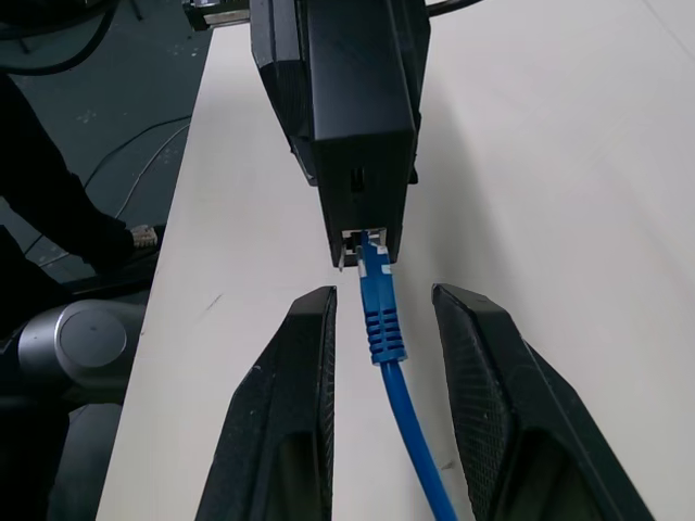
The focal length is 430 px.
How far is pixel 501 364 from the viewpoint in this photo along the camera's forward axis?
6.6 cm

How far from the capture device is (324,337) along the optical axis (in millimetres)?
75

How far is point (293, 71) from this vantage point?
3.75 inches

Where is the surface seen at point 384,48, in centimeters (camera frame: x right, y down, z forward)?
(0.8, -4.1, 8.4)

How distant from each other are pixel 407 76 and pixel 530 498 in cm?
7.7

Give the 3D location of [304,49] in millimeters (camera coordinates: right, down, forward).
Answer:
(-8, -42, 86)

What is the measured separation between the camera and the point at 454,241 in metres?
0.238

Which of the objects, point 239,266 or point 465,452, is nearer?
point 465,452

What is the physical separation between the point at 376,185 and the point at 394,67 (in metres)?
0.023

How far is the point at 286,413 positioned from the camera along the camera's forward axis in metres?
0.061

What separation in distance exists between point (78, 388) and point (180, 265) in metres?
0.196

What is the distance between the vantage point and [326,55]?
0.274 ft

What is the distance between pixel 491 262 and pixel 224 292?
0.145 m

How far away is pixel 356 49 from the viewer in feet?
0.275

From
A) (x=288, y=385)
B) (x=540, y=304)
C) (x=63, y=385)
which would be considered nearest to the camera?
(x=288, y=385)

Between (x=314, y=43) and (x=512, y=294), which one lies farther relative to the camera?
(x=512, y=294)

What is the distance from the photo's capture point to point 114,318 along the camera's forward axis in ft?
1.310

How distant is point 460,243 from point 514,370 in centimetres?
17.7

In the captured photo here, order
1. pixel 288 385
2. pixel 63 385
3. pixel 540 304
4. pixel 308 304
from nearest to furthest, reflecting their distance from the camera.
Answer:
pixel 288 385 → pixel 308 304 → pixel 540 304 → pixel 63 385

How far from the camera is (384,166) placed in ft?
0.281

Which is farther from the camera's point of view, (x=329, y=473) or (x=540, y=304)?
(x=540, y=304)

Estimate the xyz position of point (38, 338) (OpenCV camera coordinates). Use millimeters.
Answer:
(-259, 67, 358)
